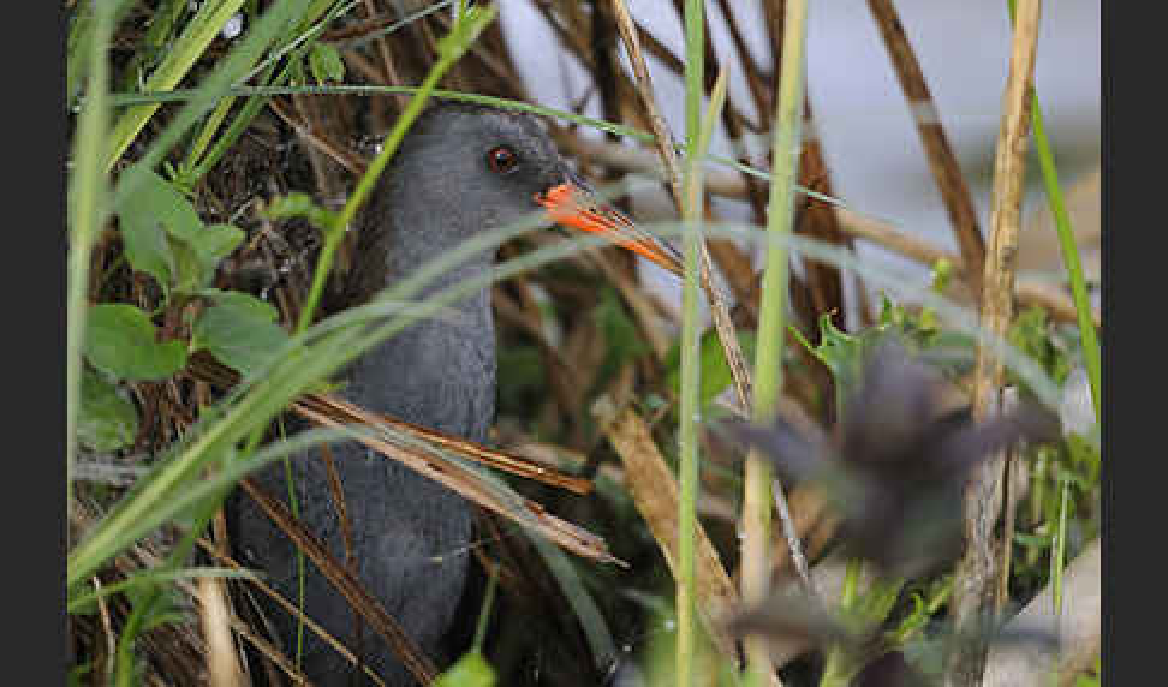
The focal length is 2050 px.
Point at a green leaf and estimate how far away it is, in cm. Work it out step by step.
Pixel: (171, 236)
Edge pixels: (128, 198), (212, 272)
Apparent size = √((212 - 128)² + (272 - 198)²) = 112 px
Actual size ≈ 2.7 cm
Depth = focal length × actual size / apparent size = 2050 × 2.7 / 112 = 49.4 cm
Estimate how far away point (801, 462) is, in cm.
37.7
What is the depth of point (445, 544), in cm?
67.6
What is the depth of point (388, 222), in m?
0.69
